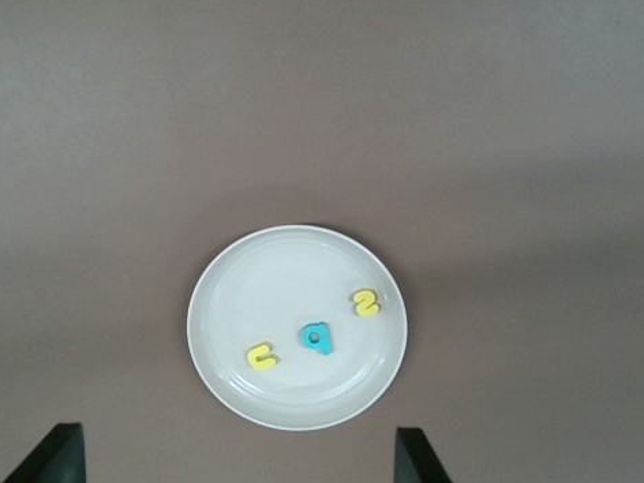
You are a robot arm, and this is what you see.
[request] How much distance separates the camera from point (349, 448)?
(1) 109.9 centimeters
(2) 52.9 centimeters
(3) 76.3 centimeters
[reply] 2
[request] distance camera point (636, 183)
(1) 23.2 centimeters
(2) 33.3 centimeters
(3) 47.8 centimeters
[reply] 3
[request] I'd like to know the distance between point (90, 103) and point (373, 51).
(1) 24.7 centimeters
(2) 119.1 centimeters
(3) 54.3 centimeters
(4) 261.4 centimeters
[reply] 1
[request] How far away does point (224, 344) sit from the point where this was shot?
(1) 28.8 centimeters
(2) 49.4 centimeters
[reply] 2
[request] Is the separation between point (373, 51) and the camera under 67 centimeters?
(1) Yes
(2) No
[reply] 1
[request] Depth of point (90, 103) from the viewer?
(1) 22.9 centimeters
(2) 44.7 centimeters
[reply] 2
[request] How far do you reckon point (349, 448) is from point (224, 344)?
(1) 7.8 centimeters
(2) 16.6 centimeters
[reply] 2
